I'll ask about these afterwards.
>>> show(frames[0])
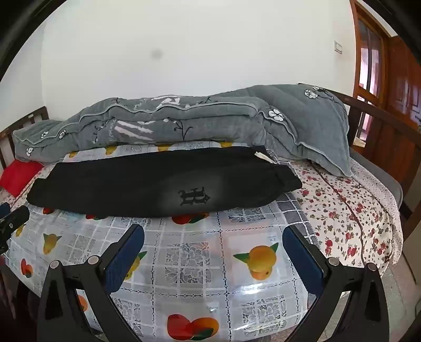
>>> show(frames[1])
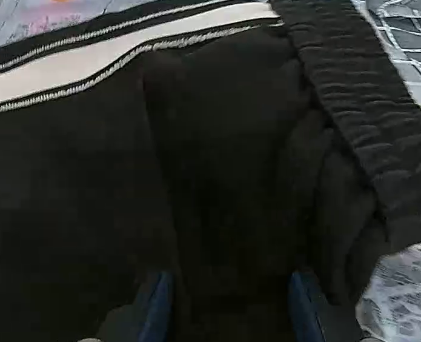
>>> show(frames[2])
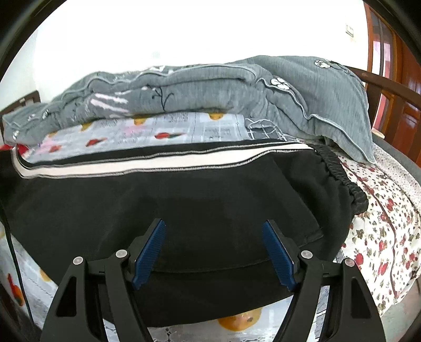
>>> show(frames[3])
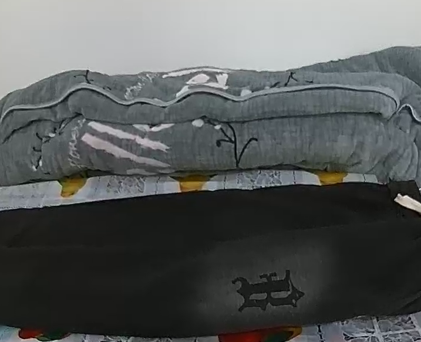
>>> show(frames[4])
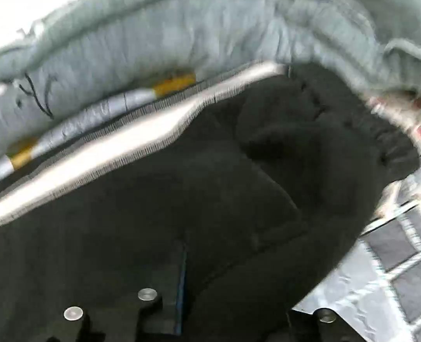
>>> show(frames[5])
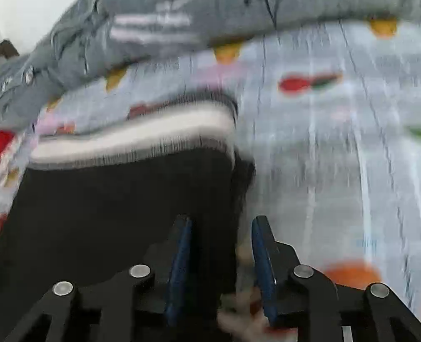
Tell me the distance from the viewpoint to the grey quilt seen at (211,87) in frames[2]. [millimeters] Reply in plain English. The grey quilt seen at (211,87) in frames[2] sits 411 millimetres from the camera.
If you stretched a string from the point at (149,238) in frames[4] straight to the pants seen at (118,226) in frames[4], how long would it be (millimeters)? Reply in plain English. The segment joining the point at (149,238) in frames[4] and the pants seen at (118,226) in frames[4] has a length of 28 millimetres.
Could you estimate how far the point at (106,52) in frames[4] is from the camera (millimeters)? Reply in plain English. The point at (106,52) in frames[4] lies at roughly 228 millimetres from the camera.
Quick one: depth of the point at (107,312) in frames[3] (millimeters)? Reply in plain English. Judging by eye, the point at (107,312) in frames[3] is 355 millimetres from the camera.
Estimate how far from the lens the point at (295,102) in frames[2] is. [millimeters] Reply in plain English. In camera coordinates, the point at (295,102) in frames[2] has a depth of 394 millimetres.
